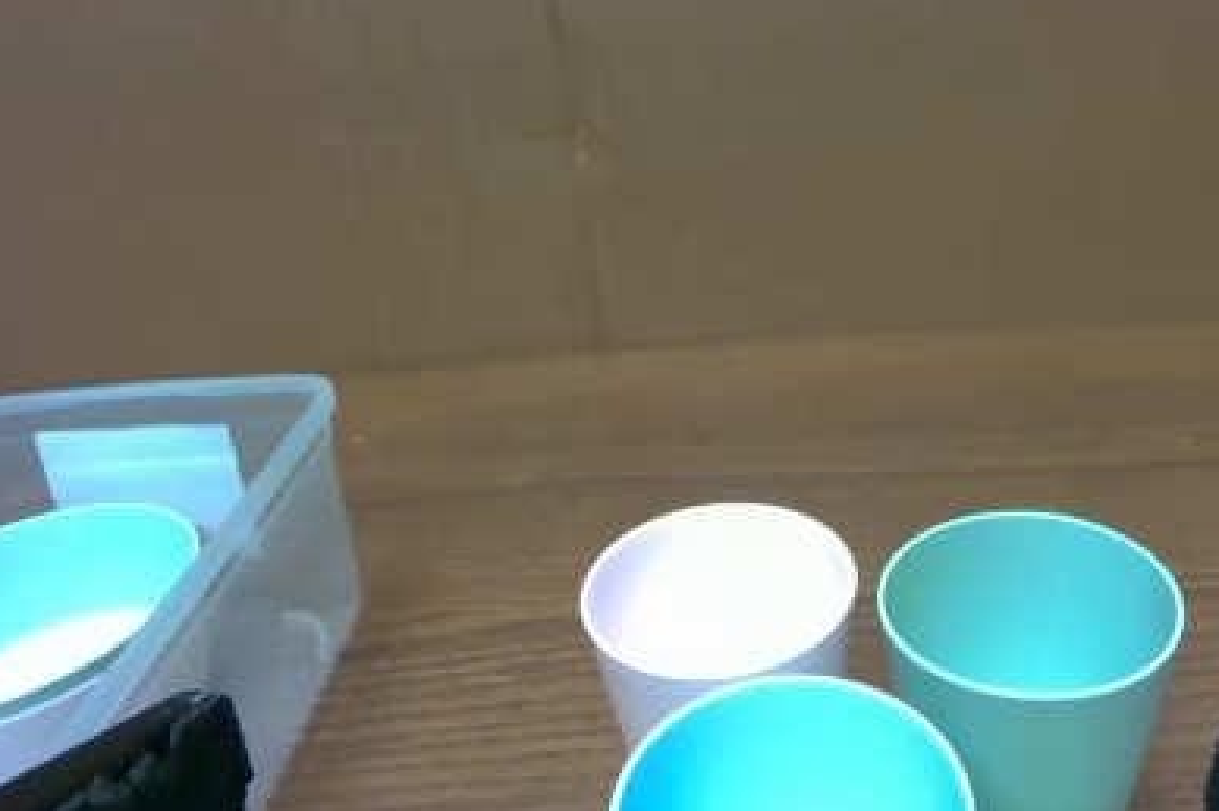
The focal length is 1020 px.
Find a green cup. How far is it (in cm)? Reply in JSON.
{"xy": [1025, 601], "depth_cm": 30.6}
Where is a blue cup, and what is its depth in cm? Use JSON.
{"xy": [790, 796], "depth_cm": 25.2}
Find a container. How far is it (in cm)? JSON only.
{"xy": [208, 447], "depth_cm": 40.3}
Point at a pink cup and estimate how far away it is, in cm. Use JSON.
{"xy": [717, 589], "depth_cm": 31.8}
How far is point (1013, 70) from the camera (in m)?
0.556
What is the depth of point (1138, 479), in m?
0.458
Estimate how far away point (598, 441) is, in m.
0.536
